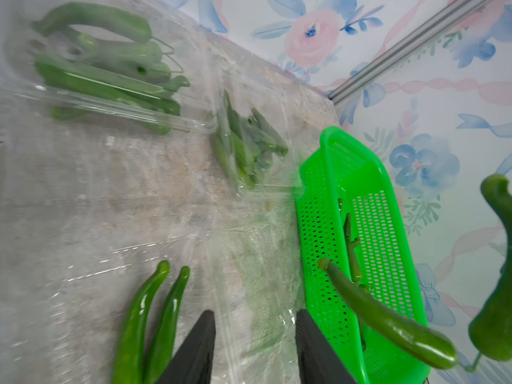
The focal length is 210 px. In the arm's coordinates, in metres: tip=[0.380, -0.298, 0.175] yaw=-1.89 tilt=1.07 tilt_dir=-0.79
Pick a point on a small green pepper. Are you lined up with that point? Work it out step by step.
Small green pepper: at (161, 352)
Spot straight below the gripper: (151, 308)
Offset right in the image ≈ 0.010 m
Offset up in the image ≈ -0.034 m
Image right, in the arm's axes = (cos(yaw), sin(yaw)) = (cos(-1.89), sin(-1.89)) = (-0.314, -0.949)
Image up, in the arm's axes = (-sin(yaw), cos(yaw)) = (0.949, -0.314)
Move = offset right × image right + offset up × image up = 0.010 × (-0.314, -0.949) + (-0.034) × (0.949, -0.314) = (-0.035, 0.001) m
Target = tip + move = (0.380, -0.298) + (-0.035, 0.001) = (0.345, -0.297) m
Length of the move = √((-0.035)² + 0.001²) = 0.035 m
Lined up (within 0.02 m)? 0.035 ≥ 0.02, so no
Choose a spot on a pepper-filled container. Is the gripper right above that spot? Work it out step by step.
Pepper-filled container: at (114, 58)
Spot straight below the gripper: (151, 308)
Offset right in the image ≈ -0.086 m
Offset up in the image ≈ 0.204 m
Image right, in the arm's axes = (cos(yaw), sin(yaw)) = (cos(-1.89), sin(-1.89)) = (-0.314, -0.949)
Image up, in the arm's axes = (-sin(yaw), cos(yaw)) = (0.949, -0.314)
Move = offset right × image right + offset up × image up = -0.086 × (-0.314, -0.949) + 0.204 × (0.949, -0.314) = (0.221, 0.018) m
Target = tip + move = (0.380, -0.298) + (0.221, 0.018) = (0.601, -0.280) m
Length of the move = √(0.221² + 0.018²) = 0.222 m
Lined up (within 0.02 m)? 0.222 ≥ 0.02, so no
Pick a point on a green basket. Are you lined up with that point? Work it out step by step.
Green basket: at (342, 172)
Spot straight below the gripper: (151, 308)
Offset right in the image ≈ 0.352 m
Offset up in the image ≈ 0.250 m
Image right, in the arm's axes = (cos(yaw), sin(yaw)) = (cos(-1.89), sin(-1.89)) = (-0.314, -0.949)
Image up, in the arm's axes = (-sin(yaw), cos(yaw)) = (0.949, -0.314)
Move = offset right × image right + offset up × image up = 0.352 × (-0.314, -0.949) + 0.250 × (0.949, -0.314) = (0.127, -0.413) m
Target = tip + move = (0.380, -0.298) + (0.127, -0.413) = (0.507, -0.711) m
Length of the move = √(0.127² + (-0.413)²) = 0.432 m
Lined up (within 0.02 m)? 0.432 ≥ 0.02, so no
